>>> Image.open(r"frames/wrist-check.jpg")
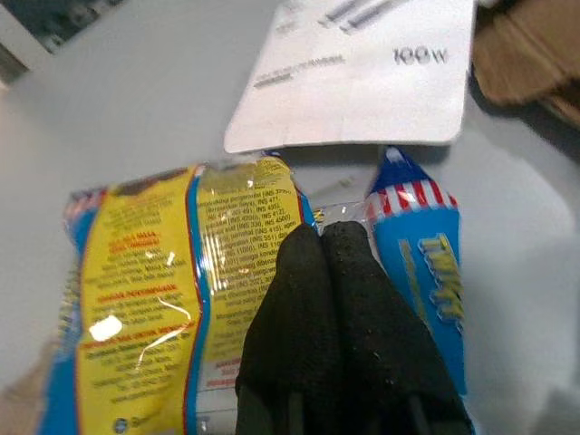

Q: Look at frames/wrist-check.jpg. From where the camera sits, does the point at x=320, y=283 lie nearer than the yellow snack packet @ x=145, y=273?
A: Yep.
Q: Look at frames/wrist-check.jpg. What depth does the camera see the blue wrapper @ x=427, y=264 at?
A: 0.112 m.
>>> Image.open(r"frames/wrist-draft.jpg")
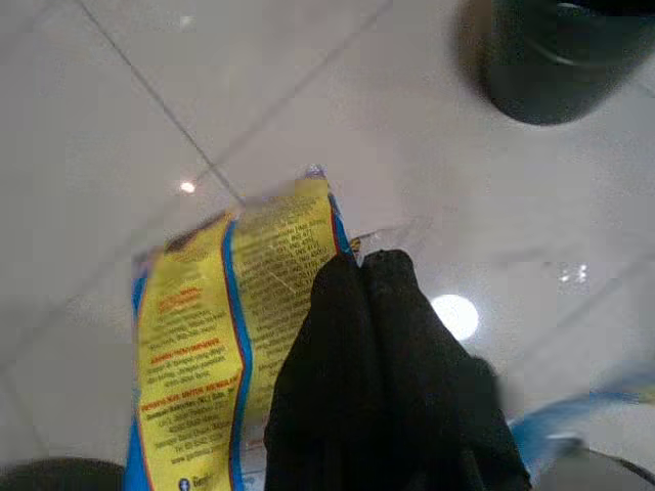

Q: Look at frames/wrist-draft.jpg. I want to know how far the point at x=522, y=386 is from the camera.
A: 0.583 m.
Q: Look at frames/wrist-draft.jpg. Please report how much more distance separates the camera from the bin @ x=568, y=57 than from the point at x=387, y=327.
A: 0.387 m.
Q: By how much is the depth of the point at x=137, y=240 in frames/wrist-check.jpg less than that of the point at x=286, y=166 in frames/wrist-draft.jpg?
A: 0.567 m.
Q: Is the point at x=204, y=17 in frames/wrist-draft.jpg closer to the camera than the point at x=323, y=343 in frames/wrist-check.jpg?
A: Nope.
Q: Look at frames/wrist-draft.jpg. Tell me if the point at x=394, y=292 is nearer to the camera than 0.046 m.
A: Nope.
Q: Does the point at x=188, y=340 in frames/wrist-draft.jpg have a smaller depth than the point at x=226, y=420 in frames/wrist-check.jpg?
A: Nope.
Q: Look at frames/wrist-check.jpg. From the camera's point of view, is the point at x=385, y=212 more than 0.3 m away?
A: Nope.
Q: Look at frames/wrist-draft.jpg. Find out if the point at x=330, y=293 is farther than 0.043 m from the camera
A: Yep.
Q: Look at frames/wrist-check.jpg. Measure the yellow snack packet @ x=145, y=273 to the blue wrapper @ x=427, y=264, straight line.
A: 0.087 m.
